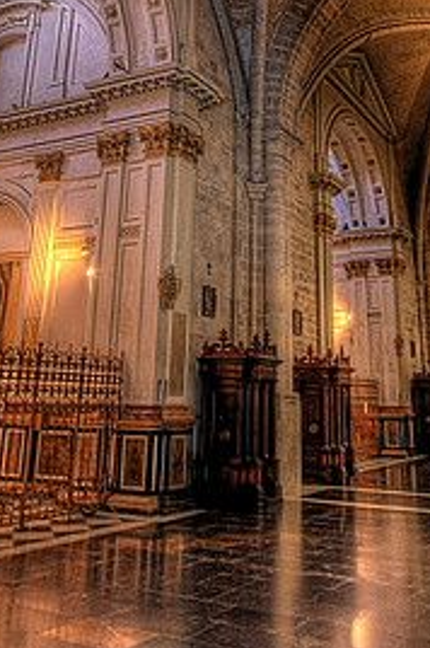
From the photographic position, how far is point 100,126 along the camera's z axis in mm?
12273

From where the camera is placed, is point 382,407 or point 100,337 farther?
point 382,407

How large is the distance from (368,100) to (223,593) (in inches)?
627

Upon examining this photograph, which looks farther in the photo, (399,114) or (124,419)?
(399,114)

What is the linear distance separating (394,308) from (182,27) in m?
11.6

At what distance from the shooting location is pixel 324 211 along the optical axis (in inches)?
644

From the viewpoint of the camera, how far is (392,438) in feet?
66.2

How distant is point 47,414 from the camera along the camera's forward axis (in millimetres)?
10596

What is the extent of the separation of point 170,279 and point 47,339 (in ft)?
9.63

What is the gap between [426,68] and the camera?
18580 mm

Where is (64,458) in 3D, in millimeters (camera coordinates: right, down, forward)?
(-2053, 1703, 10734)

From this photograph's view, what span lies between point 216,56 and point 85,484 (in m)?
7.13

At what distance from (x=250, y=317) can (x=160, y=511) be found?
3.58 metres

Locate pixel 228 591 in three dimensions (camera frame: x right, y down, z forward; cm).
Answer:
(11, 185, 587)

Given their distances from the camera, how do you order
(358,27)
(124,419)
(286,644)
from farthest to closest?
1. (358,27)
2. (124,419)
3. (286,644)

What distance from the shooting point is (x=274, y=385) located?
12.0 metres

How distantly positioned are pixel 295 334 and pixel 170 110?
5870 millimetres

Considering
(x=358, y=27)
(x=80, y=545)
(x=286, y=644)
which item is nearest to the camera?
(x=286, y=644)

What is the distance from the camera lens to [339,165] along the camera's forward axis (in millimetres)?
20428

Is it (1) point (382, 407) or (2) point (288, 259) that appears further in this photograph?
(1) point (382, 407)

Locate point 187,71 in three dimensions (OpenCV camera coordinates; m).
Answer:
(-0.44, -3.89, 10.56)

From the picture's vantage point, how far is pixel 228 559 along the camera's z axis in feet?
23.1

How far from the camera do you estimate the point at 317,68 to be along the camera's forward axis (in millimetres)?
14078
